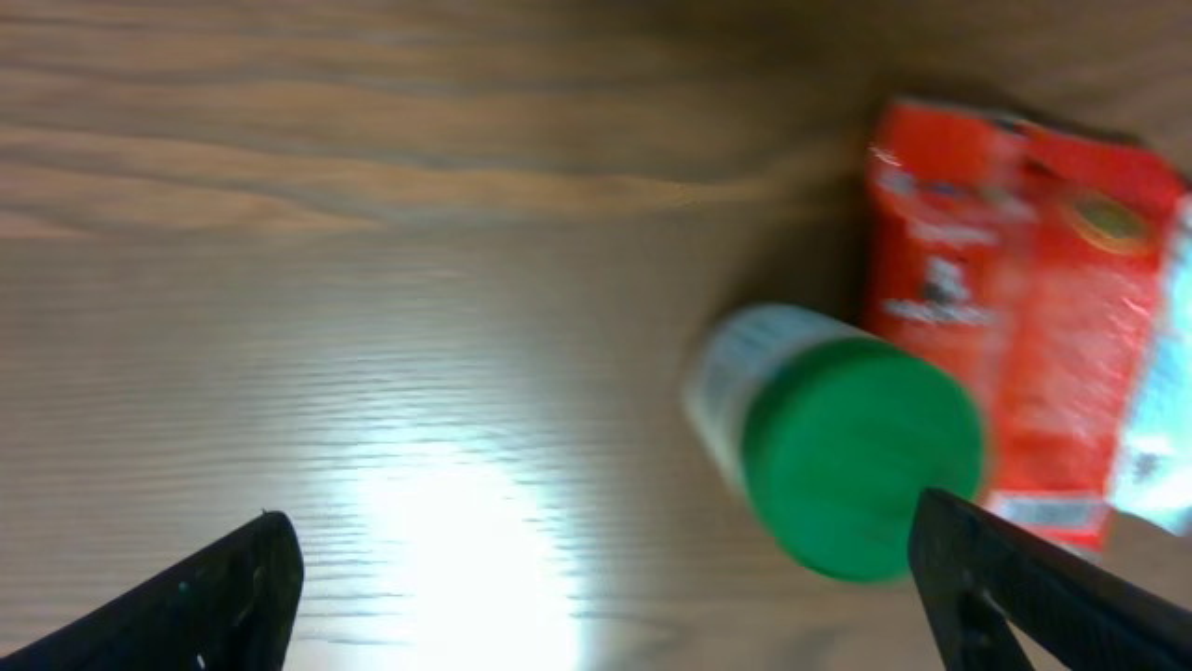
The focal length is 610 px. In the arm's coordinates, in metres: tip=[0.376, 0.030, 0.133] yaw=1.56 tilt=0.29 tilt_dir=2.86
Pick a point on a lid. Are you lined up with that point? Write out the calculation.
Lid: at (863, 425)
Spot straight below the gripper: (562, 367)
Error right in the picture ≈ 0.078 m
Error up in the picture ≈ 0.001 m
Picture right, in the arm's axes = (cos(yaw), sin(yaw)) = (cos(1.56), sin(1.56)) = (0.011, 1.000)
Picture up, in the arm's axes = (-sin(yaw), cos(yaw)) = (-1.000, 0.011)
Move = error right × picture right + error up × picture up = 0.078 × (0.011, 1.000) + 0.001 × (-1.000, 0.011) = (0.000, 0.078) m
New position = tip + move = (0.376, 0.030) + (0.000, 0.078) = (0.376, 0.108) m
Distance to move = √(0.000² + 0.078²) = 0.078 m
Lined up (within 0.02 m)? 0.078 ≥ 0.02, so no
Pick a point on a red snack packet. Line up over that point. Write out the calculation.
Red snack packet: at (1029, 207)
Spot straight below the gripper: (562, 367)
Error right in the picture ≈ 0.165 m
Error up in the picture ≈ 0.063 m
Picture right, in the arm's axes = (cos(yaw), sin(yaw)) = (cos(1.56), sin(1.56)) = (0.011, 1.000)
Picture up, in the arm's axes = (-sin(yaw), cos(yaw)) = (-1.000, 0.011)
Move = error right × picture right + error up × picture up = 0.165 × (0.011, 1.000) + 0.063 × (-1.000, 0.011) = (-0.061, 0.166) m
New position = tip + move = (0.376, 0.030) + (-0.061, 0.166) = (0.315, 0.196) m
Distance to move = √((-0.061)² + 0.166²) = 0.177 m
Lined up before the move (within 0.02 m)? 0.177 ≥ 0.02, so no
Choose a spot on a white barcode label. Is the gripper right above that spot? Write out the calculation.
White barcode label: at (1070, 513)
Spot straight below the gripper: (562, 367)
Error right in the picture ≈ 0.195 m
Error up in the picture ≈ -0.053 m
Picture right, in the arm's axes = (cos(yaw), sin(yaw)) = (cos(1.56), sin(1.56)) = (0.011, 1.000)
Picture up, in the arm's axes = (-sin(yaw), cos(yaw)) = (-1.000, 0.011)
Move = error right × picture right + error up × picture up = 0.195 × (0.011, 1.000) + (-0.053) × (-1.000, 0.011) = (0.055, 0.194) m
New position = tip + move = (0.376, 0.030) + (0.055, 0.194) = (0.431, 0.224) m
Distance to move = √(0.055² + 0.194²) = 0.202 m
Lined up (within 0.02 m)? 0.202 ≥ 0.02, so no
